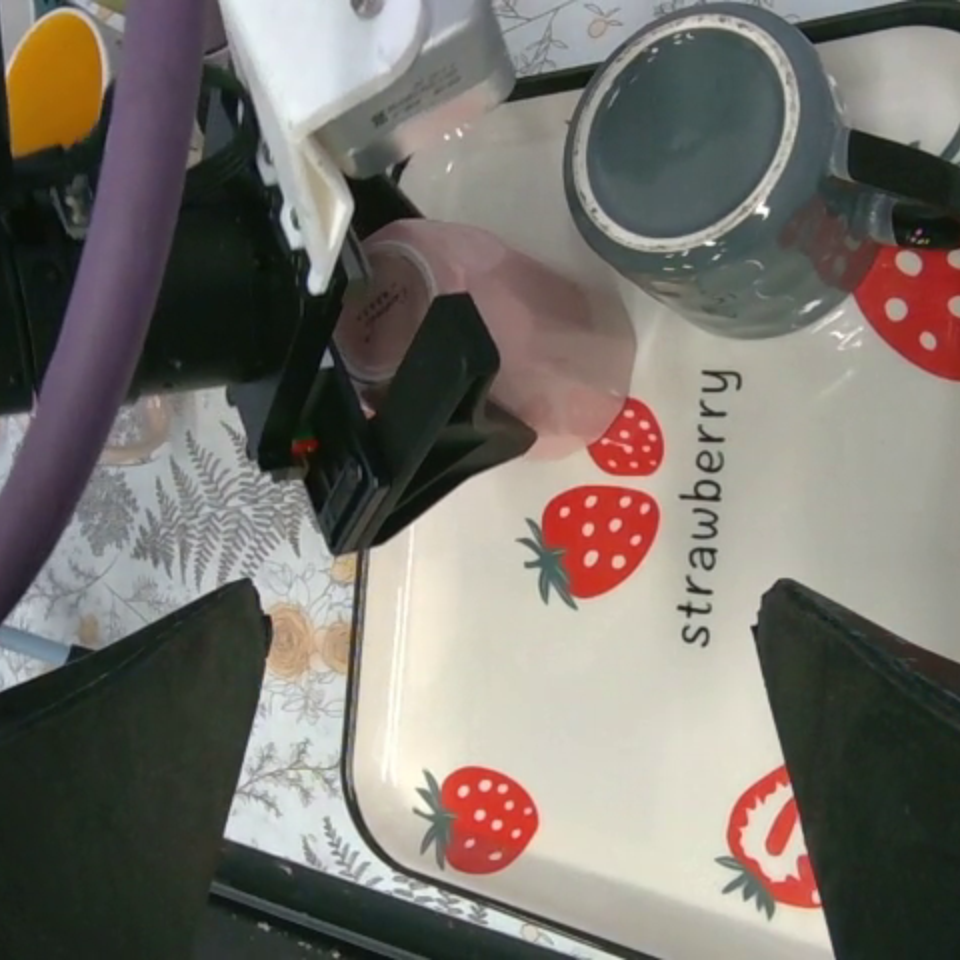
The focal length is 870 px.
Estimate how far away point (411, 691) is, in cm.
40.6
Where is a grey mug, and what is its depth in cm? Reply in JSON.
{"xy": [701, 161], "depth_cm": 25.3}
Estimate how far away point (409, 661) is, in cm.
40.7
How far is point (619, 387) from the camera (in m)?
0.350
